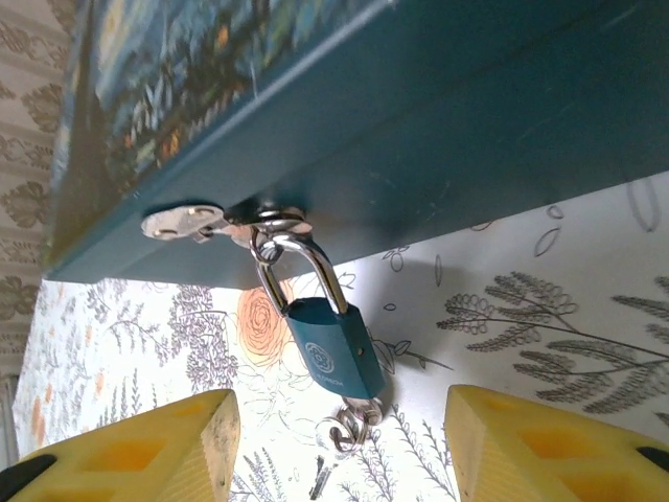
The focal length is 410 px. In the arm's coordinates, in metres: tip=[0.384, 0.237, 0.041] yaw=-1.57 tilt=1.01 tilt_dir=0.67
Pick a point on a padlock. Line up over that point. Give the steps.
Padlock: at (328, 328)
Going straight down, the gripper lands at: (412, 399)
Offset right in the picture ≈ -0.003 m
Offset up in the picture ≈ 0.018 m
Picture right, in the arm's axes = (cos(yaw), sin(yaw)) = (cos(-1.57), sin(-1.57)) = (0.001, -1.000)
Picture up, in the arm's axes = (-sin(yaw), cos(yaw)) = (1.000, 0.001)
Move = offset right * picture right + offset up * picture up = -0.003 * (0.001, -1.000) + 0.018 * (1.000, 0.001) = (0.018, 0.003) m
Goal = tip + move = (0.384, 0.237) + (0.018, 0.003) = (0.402, 0.240) m
Distance to move = sqrt(0.018^2 + 0.003^2) = 0.018 m
Lined up already (within 0.02 m)? 0.018 < 0.02, so yes
